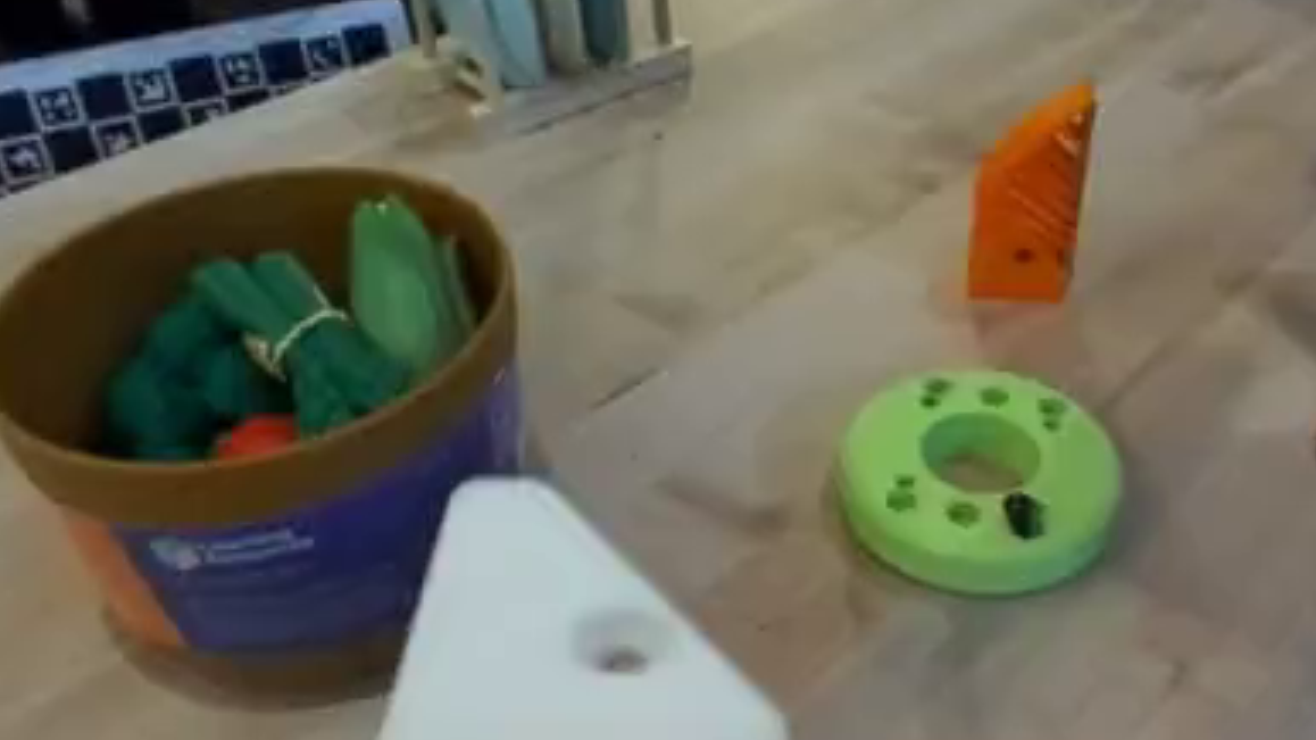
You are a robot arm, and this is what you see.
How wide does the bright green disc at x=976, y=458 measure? 8.7 cm
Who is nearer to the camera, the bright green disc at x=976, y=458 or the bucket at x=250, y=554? the bucket
